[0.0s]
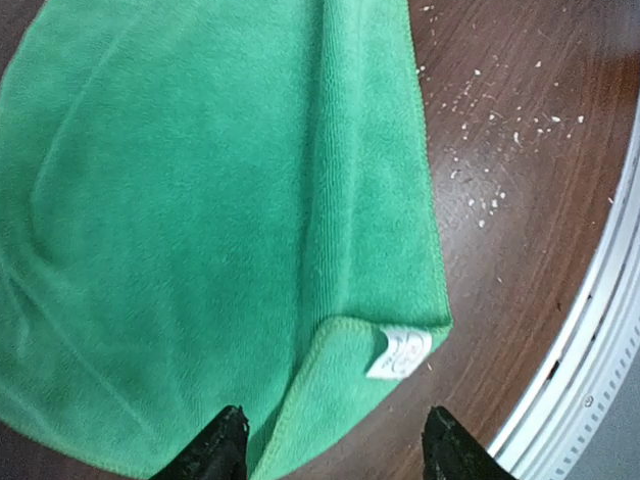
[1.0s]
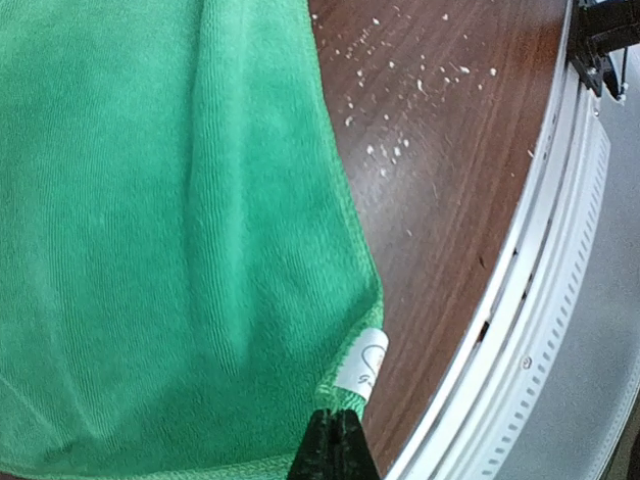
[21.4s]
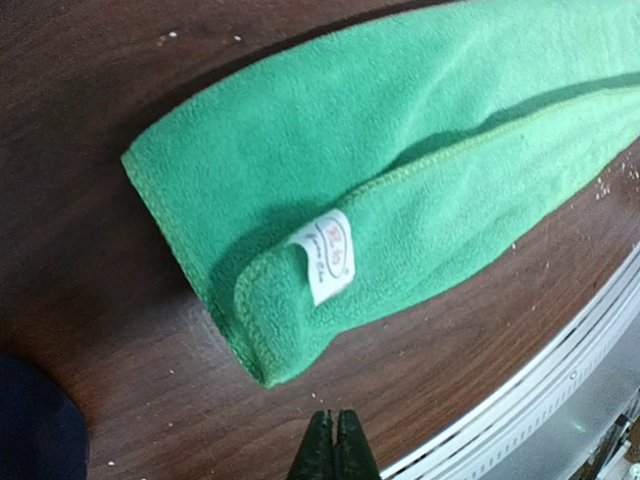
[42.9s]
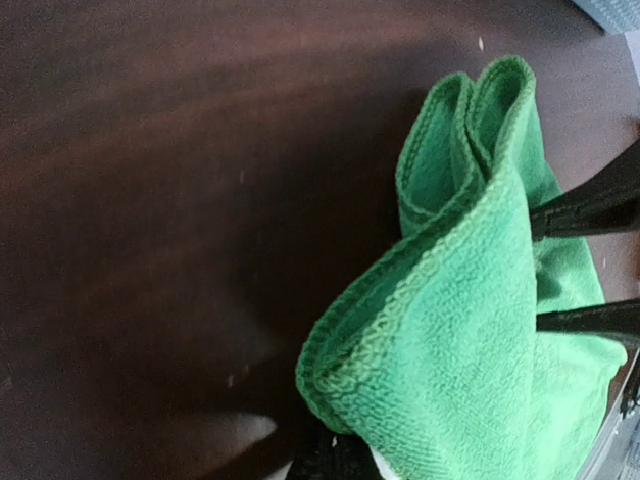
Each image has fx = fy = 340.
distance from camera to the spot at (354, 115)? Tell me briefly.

About 9.6 centimetres from the camera.

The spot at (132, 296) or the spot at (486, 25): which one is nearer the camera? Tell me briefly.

The spot at (132, 296) is closer to the camera.

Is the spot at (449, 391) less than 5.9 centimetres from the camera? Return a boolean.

False

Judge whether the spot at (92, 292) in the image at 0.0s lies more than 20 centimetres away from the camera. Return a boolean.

False

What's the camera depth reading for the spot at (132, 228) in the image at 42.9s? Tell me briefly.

Looks like 7.0 centimetres.

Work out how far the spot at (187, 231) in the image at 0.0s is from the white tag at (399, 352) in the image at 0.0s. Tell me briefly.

I'd say 10.8 centimetres.

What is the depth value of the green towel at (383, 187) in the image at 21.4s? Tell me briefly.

13.1 centimetres, roughly.

